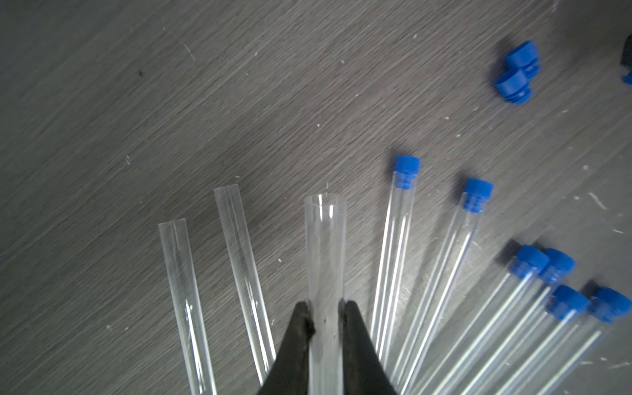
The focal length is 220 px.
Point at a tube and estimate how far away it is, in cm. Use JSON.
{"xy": [174, 236], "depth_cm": 15.5}
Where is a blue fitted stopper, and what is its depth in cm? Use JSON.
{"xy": [530, 261], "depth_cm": 14.8}
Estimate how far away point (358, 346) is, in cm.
6.3
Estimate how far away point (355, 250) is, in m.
0.159
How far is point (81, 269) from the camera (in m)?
0.155
